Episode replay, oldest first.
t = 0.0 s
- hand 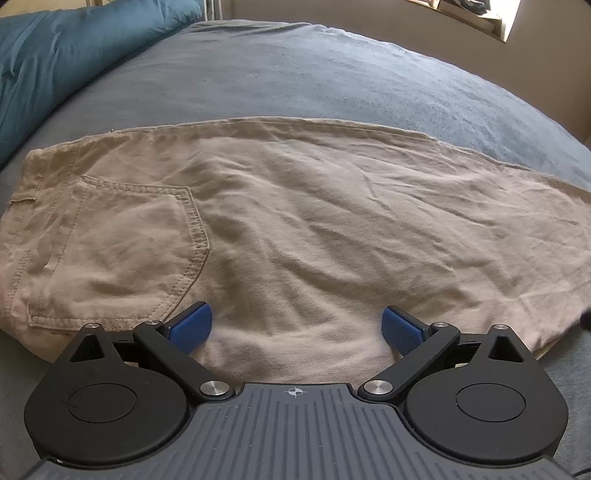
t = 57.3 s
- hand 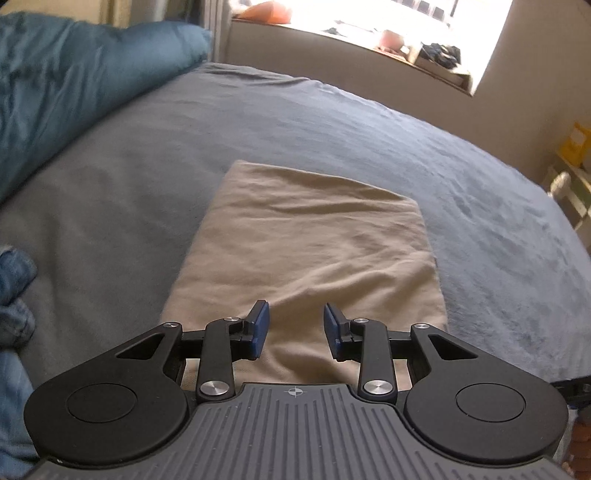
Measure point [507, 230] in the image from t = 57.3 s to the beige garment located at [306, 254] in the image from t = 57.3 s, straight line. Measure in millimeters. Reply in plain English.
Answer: Measured point to point, point [507, 230] in the image from t = 57.3 s and the beige garment located at [306, 254] in the image from t = 57.3 s are 450 mm apart.
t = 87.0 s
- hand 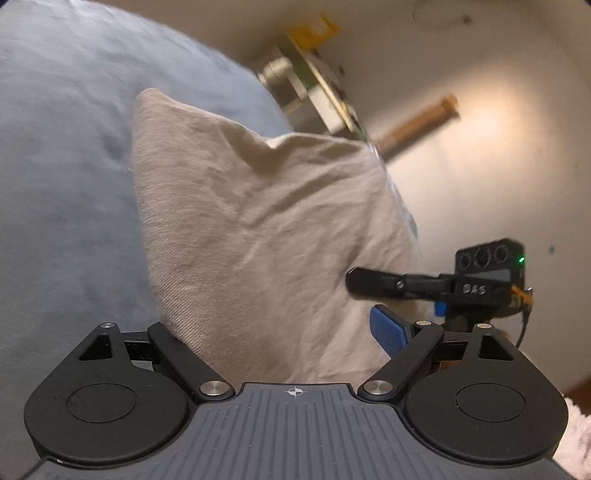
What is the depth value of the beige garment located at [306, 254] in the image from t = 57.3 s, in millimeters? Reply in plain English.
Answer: From where the picture was taken, the beige garment located at [306, 254] in the image from t = 57.3 s is about 227 mm away.
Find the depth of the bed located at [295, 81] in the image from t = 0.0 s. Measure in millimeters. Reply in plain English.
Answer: The estimated depth of the bed located at [295, 81] in the image from t = 0.0 s from the camera is 320 mm.
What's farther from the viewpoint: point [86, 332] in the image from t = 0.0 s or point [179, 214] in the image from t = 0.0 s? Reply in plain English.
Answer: Between point [86, 332] in the image from t = 0.0 s and point [179, 214] in the image from t = 0.0 s, the one lying at greater depth is point [179, 214] in the image from t = 0.0 s.
